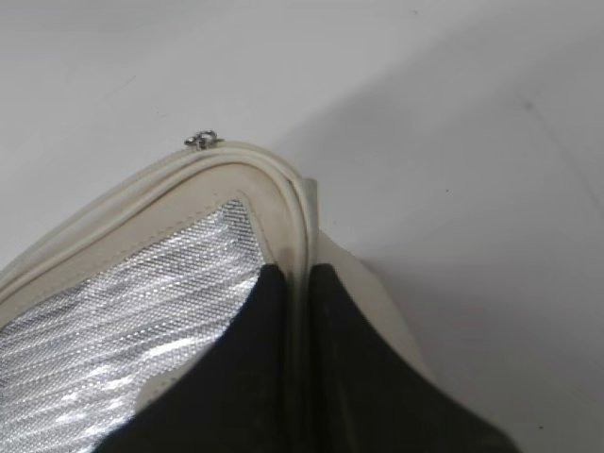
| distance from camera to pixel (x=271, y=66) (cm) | 29.1 |
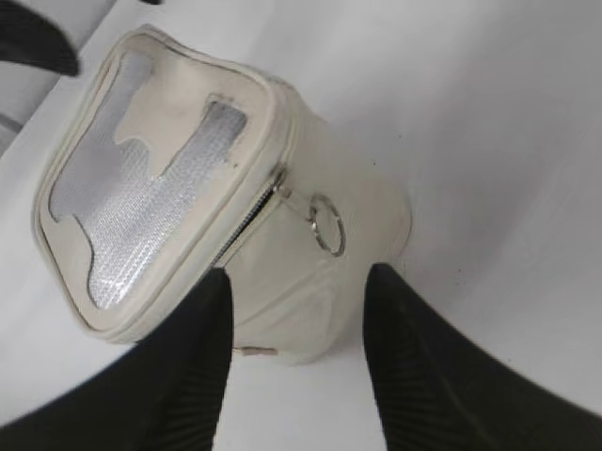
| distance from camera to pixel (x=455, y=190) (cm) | 24.0 |
